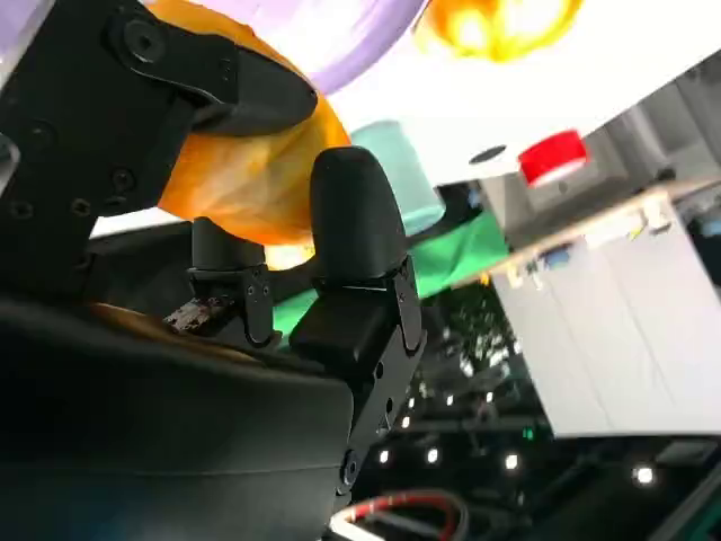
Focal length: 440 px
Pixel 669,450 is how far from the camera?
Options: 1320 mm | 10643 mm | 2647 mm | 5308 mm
2647 mm
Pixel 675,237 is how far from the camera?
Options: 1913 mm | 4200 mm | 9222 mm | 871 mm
1913 mm
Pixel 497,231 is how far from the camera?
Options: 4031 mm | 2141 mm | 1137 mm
1137 mm
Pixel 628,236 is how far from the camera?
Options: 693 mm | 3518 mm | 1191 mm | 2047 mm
2047 mm
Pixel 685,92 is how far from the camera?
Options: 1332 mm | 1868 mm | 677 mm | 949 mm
1868 mm
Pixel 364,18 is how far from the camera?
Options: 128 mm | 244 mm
244 mm
